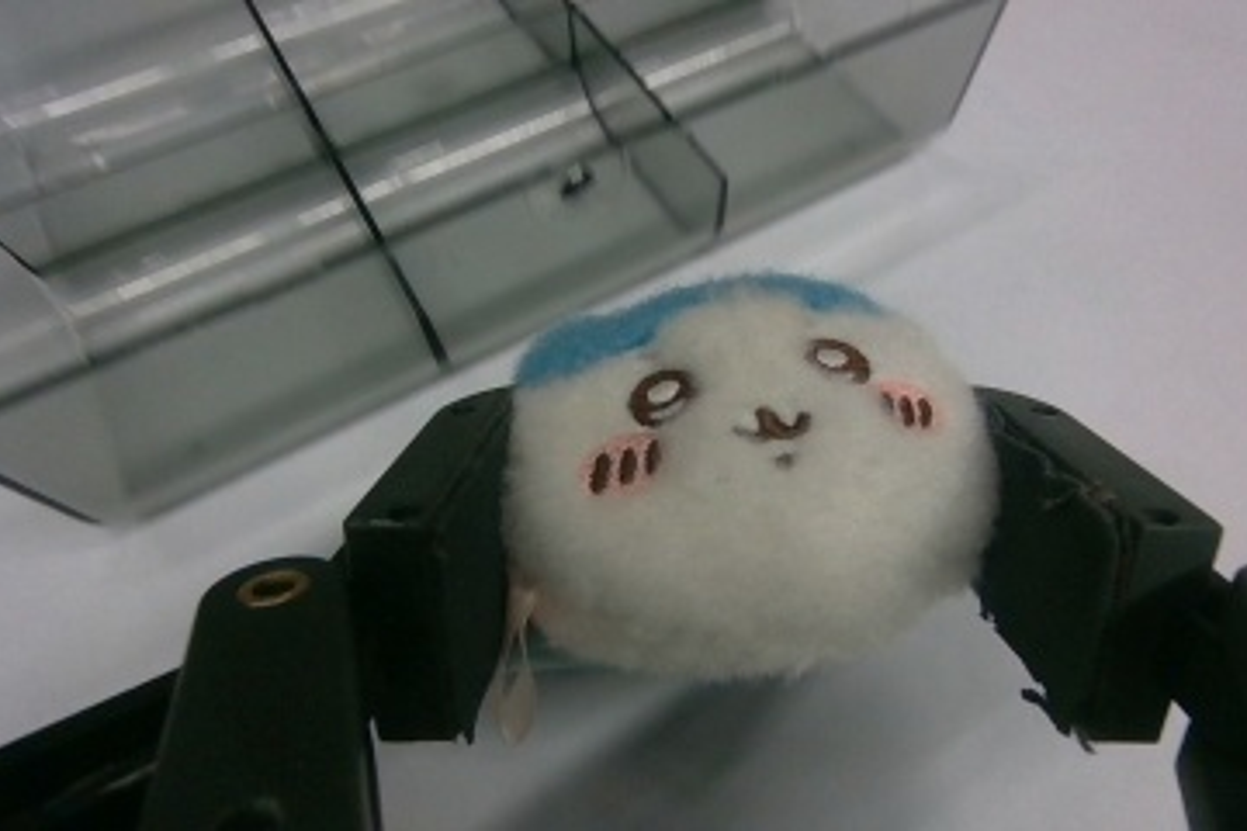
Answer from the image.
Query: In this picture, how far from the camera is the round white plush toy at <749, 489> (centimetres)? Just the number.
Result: 7.0
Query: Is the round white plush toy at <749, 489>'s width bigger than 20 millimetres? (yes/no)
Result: Yes
